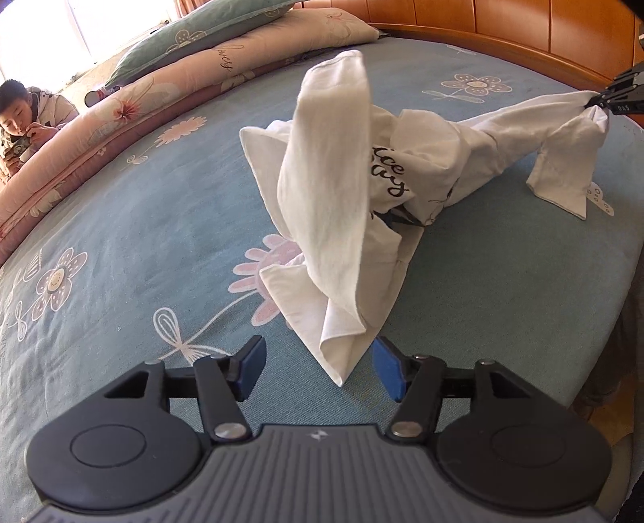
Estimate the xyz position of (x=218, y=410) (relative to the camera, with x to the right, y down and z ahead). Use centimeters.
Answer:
(-2.5, 3.4, 6.5)

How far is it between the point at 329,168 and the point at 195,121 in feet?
2.33

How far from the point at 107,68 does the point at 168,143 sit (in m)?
1.88

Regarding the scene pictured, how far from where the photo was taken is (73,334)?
305 millimetres

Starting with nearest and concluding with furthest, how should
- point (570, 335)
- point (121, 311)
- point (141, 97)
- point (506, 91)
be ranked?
1. point (570, 335)
2. point (121, 311)
3. point (506, 91)
4. point (141, 97)

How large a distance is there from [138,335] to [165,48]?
0.93 m

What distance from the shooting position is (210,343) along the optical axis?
26.0 centimetres

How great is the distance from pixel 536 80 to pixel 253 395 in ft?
2.93

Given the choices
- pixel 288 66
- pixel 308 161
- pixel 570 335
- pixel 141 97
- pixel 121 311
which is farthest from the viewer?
pixel 288 66

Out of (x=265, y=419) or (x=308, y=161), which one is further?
(x=265, y=419)

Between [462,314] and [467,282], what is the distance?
0.03 meters

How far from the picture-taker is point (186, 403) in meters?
0.23

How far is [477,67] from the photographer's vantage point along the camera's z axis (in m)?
0.57

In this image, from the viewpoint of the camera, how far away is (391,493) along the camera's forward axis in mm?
40

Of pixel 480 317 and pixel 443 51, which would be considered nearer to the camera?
pixel 480 317

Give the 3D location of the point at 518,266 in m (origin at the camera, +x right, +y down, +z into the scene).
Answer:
(0.190, -0.004, 0.240)

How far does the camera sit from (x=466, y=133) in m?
0.23

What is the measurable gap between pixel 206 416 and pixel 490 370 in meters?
0.09

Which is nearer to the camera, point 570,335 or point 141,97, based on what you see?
point 570,335

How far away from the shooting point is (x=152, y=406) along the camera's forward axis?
0.06 metres

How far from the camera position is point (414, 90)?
512 mm

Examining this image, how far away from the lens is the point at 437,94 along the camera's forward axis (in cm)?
48.6

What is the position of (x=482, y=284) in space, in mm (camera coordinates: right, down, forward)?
(146, 11, 239)
